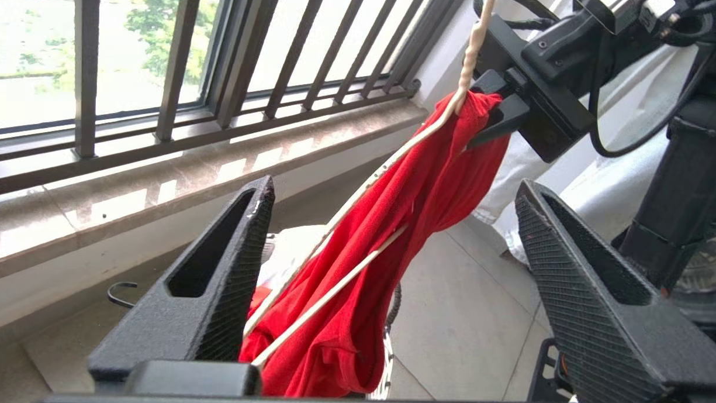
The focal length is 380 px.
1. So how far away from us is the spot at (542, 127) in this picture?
27 centimetres
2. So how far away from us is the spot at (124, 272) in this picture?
78 centimetres
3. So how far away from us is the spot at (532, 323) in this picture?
138 centimetres
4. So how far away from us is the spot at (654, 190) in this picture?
50 centimetres
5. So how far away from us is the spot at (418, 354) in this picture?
109 centimetres
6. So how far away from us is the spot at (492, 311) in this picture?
133 centimetres
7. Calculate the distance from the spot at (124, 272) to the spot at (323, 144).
54 centimetres
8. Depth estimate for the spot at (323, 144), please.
102 centimetres
